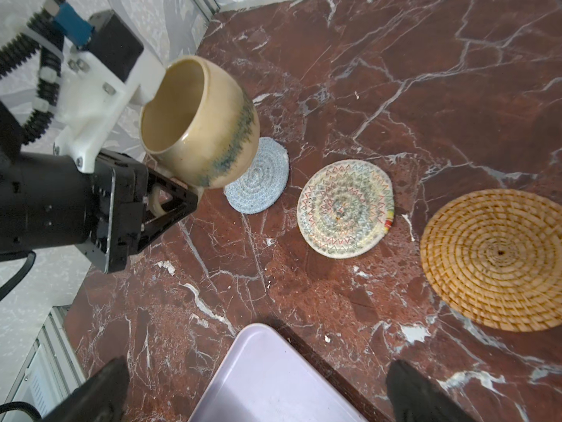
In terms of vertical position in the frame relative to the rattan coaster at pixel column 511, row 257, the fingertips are further down.
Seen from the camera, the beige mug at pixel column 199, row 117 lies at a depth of 19.1 centimeters.
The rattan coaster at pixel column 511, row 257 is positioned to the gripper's right.
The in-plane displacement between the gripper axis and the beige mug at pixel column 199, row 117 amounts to 3.6 centimeters left and 6.5 centimeters up.
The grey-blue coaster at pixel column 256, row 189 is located 28.2 centimeters from the end effector's fingertips.
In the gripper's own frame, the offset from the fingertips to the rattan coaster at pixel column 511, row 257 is 20.7 centimeters right, 2.9 centimeters down and 10.9 centimeters forward.
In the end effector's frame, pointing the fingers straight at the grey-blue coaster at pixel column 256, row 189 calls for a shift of 0.9 centimeters right and 3.9 centimeters down.
